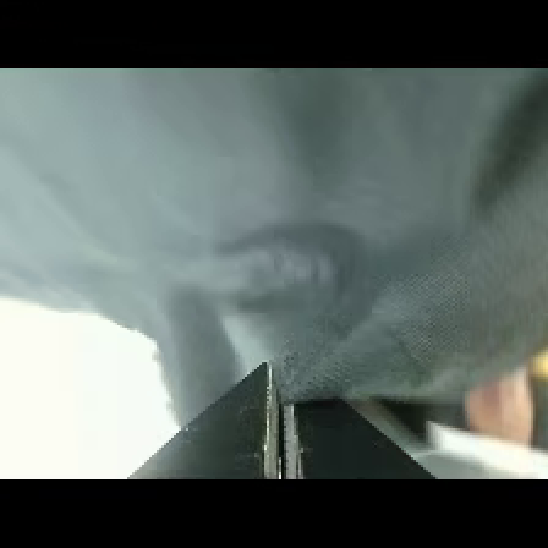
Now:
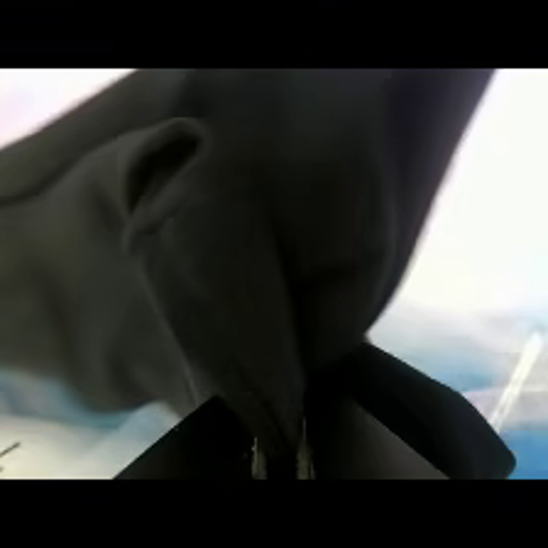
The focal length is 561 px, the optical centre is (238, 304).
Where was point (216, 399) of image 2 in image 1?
on the gripper
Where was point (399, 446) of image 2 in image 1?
on the gripper
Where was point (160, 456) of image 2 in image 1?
on the gripper
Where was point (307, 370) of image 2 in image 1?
on the gripper
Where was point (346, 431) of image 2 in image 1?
on the gripper
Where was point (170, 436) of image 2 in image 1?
on the gripper
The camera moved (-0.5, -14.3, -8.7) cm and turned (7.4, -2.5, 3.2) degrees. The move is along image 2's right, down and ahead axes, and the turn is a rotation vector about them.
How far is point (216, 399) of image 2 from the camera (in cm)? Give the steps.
In image 1: it moves with the camera, so can't triangulate
Estimated depth: about 13.2 cm
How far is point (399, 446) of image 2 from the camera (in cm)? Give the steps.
In image 1: it moves with the camera, so can't triangulate
Estimated depth: about 10.7 cm
